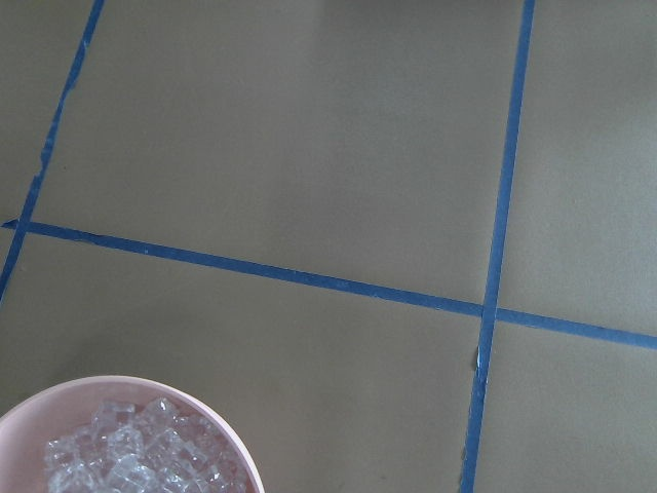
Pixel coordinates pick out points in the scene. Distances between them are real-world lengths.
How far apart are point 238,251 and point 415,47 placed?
246 millimetres

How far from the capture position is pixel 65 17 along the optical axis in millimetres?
456

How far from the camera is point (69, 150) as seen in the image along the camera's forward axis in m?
0.427

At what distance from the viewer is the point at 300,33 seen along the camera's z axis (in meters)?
0.445

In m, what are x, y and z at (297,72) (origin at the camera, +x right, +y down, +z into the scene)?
(-0.030, -0.159, 0.436)

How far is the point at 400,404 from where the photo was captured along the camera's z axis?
0.374m

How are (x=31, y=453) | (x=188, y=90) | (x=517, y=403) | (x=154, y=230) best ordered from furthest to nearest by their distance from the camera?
(x=188, y=90) → (x=154, y=230) → (x=517, y=403) → (x=31, y=453)

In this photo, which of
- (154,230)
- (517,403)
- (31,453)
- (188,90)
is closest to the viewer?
(31,453)

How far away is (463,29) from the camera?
44.1cm

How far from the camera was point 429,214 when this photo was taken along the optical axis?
1.329 feet

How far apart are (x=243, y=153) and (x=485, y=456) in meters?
0.318

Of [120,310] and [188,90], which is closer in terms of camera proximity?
[120,310]

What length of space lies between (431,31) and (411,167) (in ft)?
0.448

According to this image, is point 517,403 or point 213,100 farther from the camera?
point 213,100

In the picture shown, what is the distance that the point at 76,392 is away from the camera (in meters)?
0.305

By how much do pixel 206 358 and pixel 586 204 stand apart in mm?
343

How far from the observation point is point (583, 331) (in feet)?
1.251

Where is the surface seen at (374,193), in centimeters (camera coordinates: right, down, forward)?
(3.8, -4.4, 41.0)

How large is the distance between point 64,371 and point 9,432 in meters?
0.088

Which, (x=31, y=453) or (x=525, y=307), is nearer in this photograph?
(x=31, y=453)

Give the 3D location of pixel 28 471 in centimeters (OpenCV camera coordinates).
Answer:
(-21.1, 15.9, 33.0)

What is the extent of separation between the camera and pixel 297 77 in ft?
1.428

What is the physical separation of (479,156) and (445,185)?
0.041m
